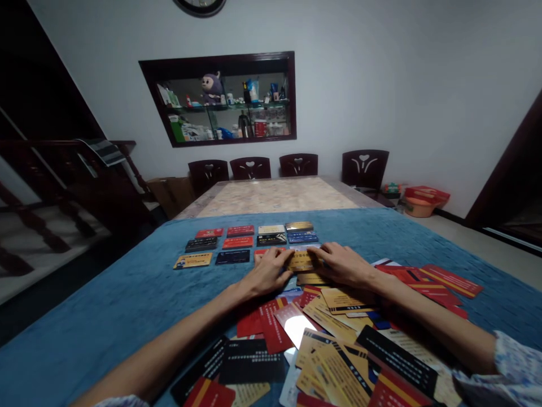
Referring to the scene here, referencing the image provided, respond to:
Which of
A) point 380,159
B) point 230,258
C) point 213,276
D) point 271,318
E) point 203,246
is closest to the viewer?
point 271,318

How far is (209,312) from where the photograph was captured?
0.865ft

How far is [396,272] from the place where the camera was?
377 mm

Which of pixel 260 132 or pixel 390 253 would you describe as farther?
pixel 260 132

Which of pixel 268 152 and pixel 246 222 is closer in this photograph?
pixel 246 222

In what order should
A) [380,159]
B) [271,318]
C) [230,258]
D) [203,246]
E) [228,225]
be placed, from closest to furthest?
[271,318]
[230,258]
[203,246]
[228,225]
[380,159]

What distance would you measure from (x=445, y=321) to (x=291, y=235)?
36.7 centimetres

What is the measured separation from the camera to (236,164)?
188.2 centimetres

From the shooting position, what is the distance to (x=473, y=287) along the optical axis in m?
0.337

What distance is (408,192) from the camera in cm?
204.2

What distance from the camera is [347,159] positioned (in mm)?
1848

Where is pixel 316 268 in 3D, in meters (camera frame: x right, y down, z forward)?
(0.101, 0.192, 0.393)

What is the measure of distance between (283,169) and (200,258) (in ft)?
5.287

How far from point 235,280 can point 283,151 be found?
1.732 metres

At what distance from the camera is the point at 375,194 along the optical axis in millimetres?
1871

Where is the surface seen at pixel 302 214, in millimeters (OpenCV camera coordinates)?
(128, 60, 718)

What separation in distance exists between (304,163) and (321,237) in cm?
152.9

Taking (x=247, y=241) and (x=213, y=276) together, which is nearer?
(x=213, y=276)

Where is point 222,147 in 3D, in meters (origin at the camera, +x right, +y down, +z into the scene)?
(-0.529, -0.802, 1.931)

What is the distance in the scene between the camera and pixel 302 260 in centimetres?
40.1

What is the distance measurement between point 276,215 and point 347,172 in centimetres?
145.7

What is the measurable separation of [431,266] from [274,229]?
410 mm

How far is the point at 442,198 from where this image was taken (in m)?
1.925
